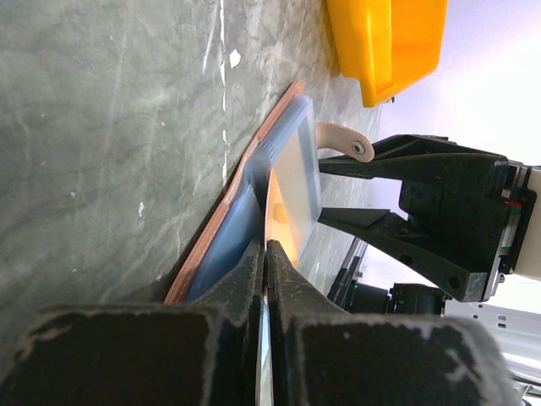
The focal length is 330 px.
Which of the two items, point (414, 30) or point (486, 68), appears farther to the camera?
point (486, 68)

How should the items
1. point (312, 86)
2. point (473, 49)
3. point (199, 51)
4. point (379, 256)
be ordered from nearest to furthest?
1. point (199, 51)
2. point (312, 86)
3. point (473, 49)
4. point (379, 256)

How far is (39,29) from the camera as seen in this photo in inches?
2.57

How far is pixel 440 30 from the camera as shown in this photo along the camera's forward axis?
28.2 cm

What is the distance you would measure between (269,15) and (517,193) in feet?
0.52

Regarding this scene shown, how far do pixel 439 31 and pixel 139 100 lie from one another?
0.29 metres

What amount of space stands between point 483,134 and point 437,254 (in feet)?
1.85

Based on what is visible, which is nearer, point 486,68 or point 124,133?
point 124,133

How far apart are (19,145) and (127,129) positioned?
28mm

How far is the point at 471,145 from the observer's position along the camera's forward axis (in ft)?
2.13

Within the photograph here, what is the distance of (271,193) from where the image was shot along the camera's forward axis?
0.17 m

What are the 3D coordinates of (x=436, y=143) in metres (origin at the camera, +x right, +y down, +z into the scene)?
(0.112, -0.041, 0.220)

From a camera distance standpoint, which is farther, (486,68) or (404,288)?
(486,68)

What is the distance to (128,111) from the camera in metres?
0.09

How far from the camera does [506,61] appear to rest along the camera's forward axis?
0.59 meters

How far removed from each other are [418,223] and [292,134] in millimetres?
119

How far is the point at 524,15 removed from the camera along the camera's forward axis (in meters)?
0.56

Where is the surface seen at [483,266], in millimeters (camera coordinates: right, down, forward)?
(120, 34, 185)

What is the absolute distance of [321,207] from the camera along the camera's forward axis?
25.1 centimetres

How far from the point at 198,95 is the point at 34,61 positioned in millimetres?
55

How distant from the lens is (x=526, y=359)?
15.92 inches

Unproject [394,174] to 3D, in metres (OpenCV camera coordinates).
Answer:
(0.080, -0.020, 0.213)

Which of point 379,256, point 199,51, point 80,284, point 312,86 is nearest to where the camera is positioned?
point 80,284
